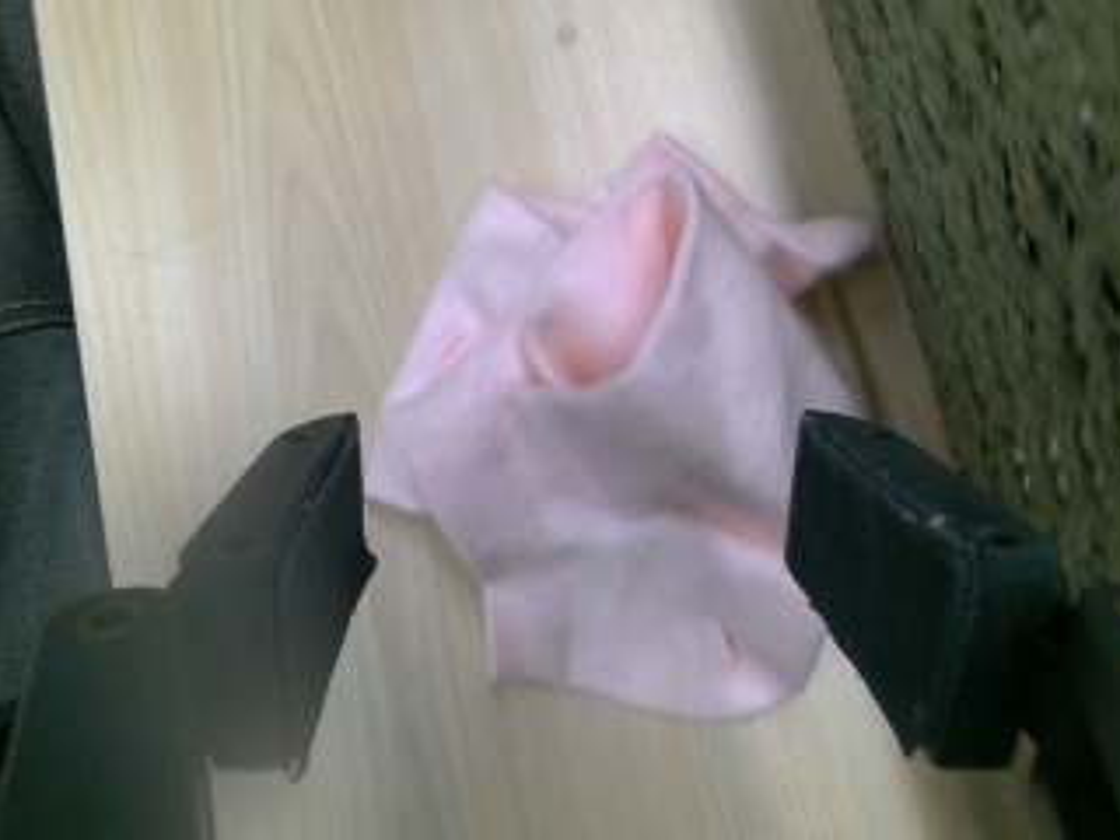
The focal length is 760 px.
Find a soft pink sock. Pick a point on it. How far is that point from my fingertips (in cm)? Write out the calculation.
Where the fingertips would meet: pixel (569, 463), depth ≈ 11.2 cm
Soft pink sock: pixel (512, 418), depth ≈ 16.5 cm
Ahead = object depth − fingertip depth = 16.5 − 11.2 = 5.3 cm
Right of the fingertips ≈ -0.8 cm
Down from the fingertips ≈ -0.7 cm
Distance = √(ahead² + right² + down²) = √(5.3² + (-0.8)² + (-0.7)²) = 5.4 cm
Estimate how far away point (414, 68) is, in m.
0.205
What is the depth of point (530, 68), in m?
0.201
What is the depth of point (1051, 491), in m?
0.138
